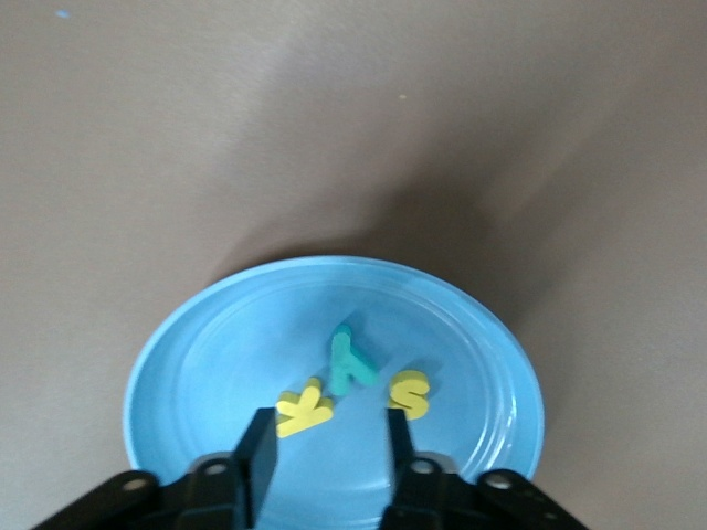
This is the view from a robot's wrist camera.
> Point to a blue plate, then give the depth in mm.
165,364, 196 mm
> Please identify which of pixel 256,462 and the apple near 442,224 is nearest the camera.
I can't see the apple here.
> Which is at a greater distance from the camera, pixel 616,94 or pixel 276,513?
Pixel 276,513
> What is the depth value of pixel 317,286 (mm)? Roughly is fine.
185 mm
